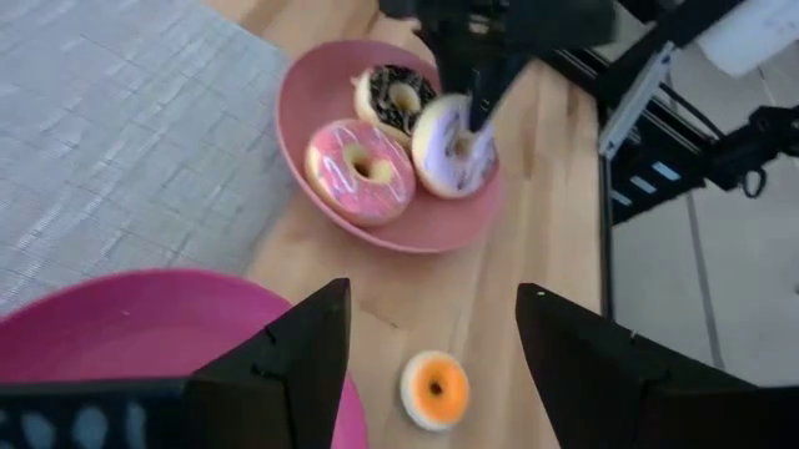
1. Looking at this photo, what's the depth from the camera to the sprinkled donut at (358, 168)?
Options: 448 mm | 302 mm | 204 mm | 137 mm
302 mm
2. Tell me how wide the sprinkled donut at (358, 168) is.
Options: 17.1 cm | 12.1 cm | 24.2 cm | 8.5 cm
8.5 cm
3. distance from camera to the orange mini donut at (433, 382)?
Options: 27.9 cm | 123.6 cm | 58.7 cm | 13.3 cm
27.9 cm
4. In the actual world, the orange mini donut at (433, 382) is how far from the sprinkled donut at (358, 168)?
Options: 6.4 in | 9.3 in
6.4 in
